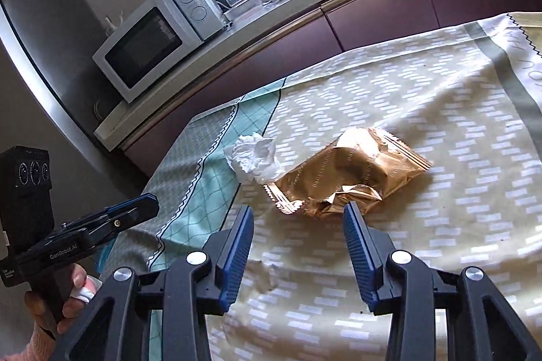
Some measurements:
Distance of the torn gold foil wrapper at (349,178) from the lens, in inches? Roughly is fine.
7 in.

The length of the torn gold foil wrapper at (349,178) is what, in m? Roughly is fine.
0.10 m.

